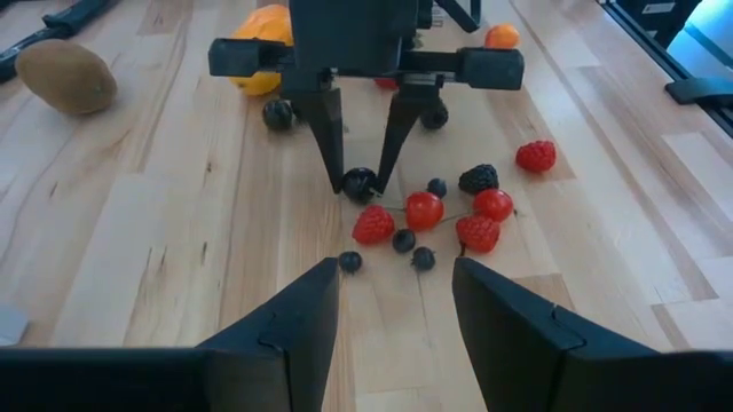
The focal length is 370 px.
Q: Should the robot move its gripper left or right to get away from the orange fruit seen at (502,34)?
A: left
Q: Tell me if the small dark berry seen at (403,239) is on the right or left side of the gripper as shown in the photo.
A: right
Q: From the camera's point of view, does the orange fruit seen at (502,34) need to move closer or farther to get to the small dark berry?
A: closer
Q: which way do i move the gripper sideways to get away from the blackberry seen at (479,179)?
A: left
